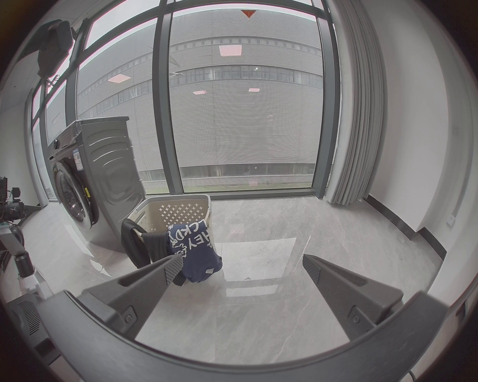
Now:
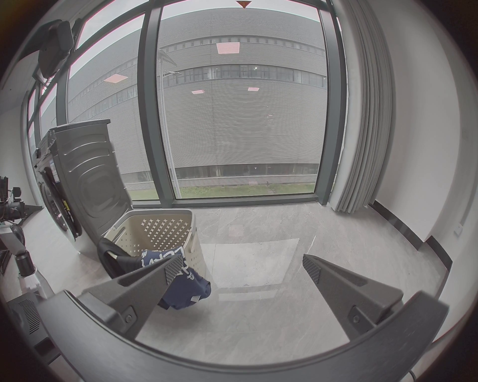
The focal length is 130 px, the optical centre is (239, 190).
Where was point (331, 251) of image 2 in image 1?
[326, 237]
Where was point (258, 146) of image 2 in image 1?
[260, 144]
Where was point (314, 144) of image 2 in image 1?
[311, 144]
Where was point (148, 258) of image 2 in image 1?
[175, 229]
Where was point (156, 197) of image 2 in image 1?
[166, 191]
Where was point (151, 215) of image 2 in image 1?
[170, 201]
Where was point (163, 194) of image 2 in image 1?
[173, 188]
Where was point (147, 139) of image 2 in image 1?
[160, 136]
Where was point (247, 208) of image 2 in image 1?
[250, 201]
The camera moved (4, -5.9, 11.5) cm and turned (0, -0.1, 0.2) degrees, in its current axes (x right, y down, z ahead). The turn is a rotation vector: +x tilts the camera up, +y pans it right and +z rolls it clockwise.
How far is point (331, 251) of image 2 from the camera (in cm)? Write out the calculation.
Same point in image 1: (326, 237)
Lens distortion: too large to triangulate
Depth by eye ≈ 66.6 cm
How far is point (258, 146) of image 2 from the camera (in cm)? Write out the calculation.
Same point in image 1: (260, 144)
Lens distortion: small
With the camera's turn undone = (260, 144) rotated by (0, 0.1, -0.2) degrees = (260, 144)
Parallax in x = 260 - 258 = 2 px, too small to triangulate
Depth by eye ≈ 102.3 cm
